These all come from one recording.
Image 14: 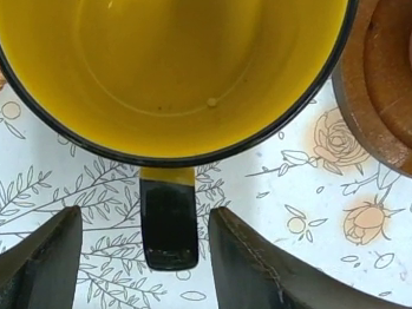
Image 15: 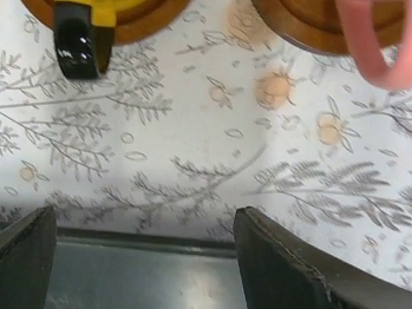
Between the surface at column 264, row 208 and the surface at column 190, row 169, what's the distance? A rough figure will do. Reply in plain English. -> As the crow flies, the surface at column 264, row 208 to the surface at column 190, row 169 is 5 cm.
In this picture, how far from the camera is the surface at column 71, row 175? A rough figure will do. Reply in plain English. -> Judging by eye, the surface at column 71, row 175 is 26 cm from the camera.
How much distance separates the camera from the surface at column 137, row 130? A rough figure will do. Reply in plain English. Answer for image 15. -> The surface at column 137, row 130 lies at roughly 26 cm from the camera.
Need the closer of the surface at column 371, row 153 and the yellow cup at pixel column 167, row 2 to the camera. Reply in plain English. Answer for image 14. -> Comparing how far the surface at column 371, row 153 and the yellow cup at pixel column 167, row 2 are from the camera, the nearer is the yellow cup at pixel column 167, row 2.
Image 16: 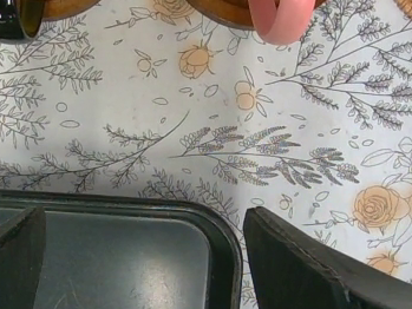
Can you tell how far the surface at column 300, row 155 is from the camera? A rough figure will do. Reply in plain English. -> The photo places the surface at column 300, row 155 at a depth of 29 cm.
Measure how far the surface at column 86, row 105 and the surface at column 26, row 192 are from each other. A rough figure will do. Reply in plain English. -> The estimated distance from the surface at column 26, row 192 to the surface at column 86, row 105 is 6 cm.
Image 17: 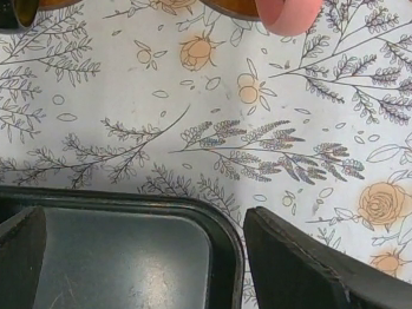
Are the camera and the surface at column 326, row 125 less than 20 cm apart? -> nope
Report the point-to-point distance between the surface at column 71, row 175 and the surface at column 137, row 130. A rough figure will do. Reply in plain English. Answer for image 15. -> As the crow flies, the surface at column 71, row 175 to the surface at column 137, row 130 is 5 cm.
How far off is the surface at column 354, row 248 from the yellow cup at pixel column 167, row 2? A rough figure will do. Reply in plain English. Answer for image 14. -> The yellow cup at pixel column 167, row 2 and the surface at column 354, row 248 sit about 14 cm from each other.
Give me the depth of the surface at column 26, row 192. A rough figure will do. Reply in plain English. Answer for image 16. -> From where the picture was taken, the surface at column 26, row 192 is about 25 cm away.
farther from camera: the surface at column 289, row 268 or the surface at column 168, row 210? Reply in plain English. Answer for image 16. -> Of the surface at column 289, row 268 and the surface at column 168, row 210, the one sitting further away is the surface at column 168, row 210.
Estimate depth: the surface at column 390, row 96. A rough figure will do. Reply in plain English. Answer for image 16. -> The distance between the lens and the surface at column 390, row 96 is 29 cm.
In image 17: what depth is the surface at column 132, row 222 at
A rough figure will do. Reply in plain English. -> The camera is separated from the surface at column 132, row 222 by 27 cm.
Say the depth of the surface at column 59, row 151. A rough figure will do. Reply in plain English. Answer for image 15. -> Judging by eye, the surface at column 59, row 151 is 26 cm from the camera.
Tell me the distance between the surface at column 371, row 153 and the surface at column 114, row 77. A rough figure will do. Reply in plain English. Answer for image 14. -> The surface at column 114, row 77 lies at a distance from the surface at column 371, row 153 of about 12 cm.
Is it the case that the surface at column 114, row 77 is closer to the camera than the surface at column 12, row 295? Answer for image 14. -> nope
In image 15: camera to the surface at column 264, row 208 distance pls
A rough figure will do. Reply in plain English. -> The distance between the lens and the surface at column 264, row 208 is 26 cm.
